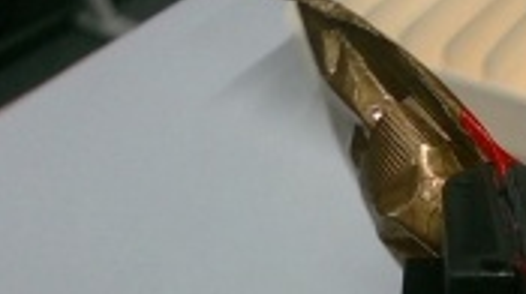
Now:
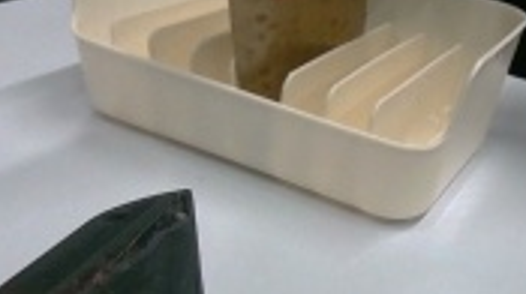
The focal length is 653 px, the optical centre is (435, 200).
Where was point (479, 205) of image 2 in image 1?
out of view
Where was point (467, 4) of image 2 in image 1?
out of view
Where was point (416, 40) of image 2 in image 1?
out of view
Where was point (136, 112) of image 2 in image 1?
hidden
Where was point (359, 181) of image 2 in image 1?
out of view
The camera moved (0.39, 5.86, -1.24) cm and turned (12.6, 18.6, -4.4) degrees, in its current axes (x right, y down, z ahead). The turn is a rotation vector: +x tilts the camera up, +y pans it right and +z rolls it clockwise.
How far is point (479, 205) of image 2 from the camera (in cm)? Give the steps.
In image 1: out of view, so can't triangulate
Depth ≈ 37.0 cm
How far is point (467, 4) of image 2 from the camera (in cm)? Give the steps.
In image 1: out of view, so can't triangulate
Depth ≈ 39.5 cm
